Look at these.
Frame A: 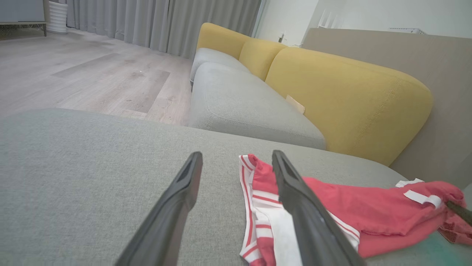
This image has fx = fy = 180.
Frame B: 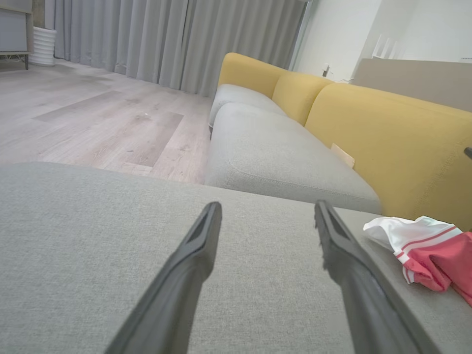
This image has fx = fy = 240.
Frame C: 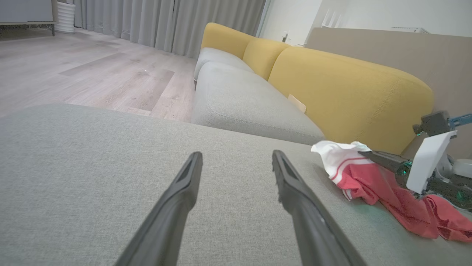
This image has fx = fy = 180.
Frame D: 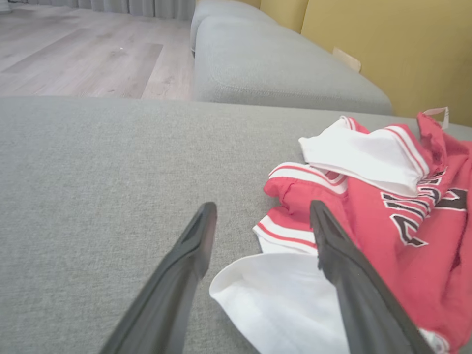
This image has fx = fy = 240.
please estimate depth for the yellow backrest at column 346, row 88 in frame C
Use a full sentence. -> Along the camera's viewing axis, the yellow backrest at column 346, row 88 in frame C is 0.80 m out.
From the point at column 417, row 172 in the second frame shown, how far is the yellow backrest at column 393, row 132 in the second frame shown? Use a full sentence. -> The estimated distance from the yellow backrest at column 393, row 132 in the second frame shown to the point at column 417, row 172 in the second frame shown is 0.21 m.
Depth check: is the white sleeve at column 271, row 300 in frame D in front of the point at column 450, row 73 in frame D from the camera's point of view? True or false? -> True
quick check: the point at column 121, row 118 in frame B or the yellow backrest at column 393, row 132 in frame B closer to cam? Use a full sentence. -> Looking at the point at column 121, row 118 in frame B and the yellow backrest at column 393, row 132 in frame B, the camera sits closer to the yellow backrest at column 393, row 132 in frame B.
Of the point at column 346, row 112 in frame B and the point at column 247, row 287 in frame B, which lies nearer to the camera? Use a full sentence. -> Depth-wise, of the point at column 346, row 112 in frame B and the point at column 247, row 287 in frame B, the nearer is the point at column 247, row 287 in frame B.
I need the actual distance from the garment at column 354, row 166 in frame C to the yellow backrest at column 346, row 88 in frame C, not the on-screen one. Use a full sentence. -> The yellow backrest at column 346, row 88 in frame C lies at a distance from the garment at column 354, row 166 in frame C of about 0.60 m.
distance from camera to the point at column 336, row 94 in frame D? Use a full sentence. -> Looking through the camera, the point at column 336, row 94 in frame D is about 0.62 m away.
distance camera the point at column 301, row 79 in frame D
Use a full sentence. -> The image puts the point at column 301, row 79 in frame D at a depth of 0.63 m.
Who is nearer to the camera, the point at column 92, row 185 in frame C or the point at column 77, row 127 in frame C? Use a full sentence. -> The nearer to the camera, of the point at column 92, row 185 in frame C and the point at column 77, row 127 in frame C, is the point at column 92, row 185 in frame C.
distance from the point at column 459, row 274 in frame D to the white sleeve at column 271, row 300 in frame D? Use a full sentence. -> The straight-line distance between the point at column 459, row 274 in frame D and the white sleeve at column 271, row 300 in frame D is 0.14 m.
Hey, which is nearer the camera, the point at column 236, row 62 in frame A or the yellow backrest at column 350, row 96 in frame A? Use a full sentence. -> Checking the point at column 236, row 62 in frame A against the yellow backrest at column 350, row 96 in frame A, the one with less depth is the yellow backrest at column 350, row 96 in frame A.
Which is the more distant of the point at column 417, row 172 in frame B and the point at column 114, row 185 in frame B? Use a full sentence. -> In terms of distance to the camera, between the point at column 417, row 172 in frame B and the point at column 114, row 185 in frame B the larger belongs to the point at column 417, row 172 in frame B.
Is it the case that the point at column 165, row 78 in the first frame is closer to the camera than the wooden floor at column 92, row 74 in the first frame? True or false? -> False
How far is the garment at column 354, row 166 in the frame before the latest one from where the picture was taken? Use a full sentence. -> The garment at column 354, row 166 in the frame before the latest one lies at roughly 0.34 m from the camera.
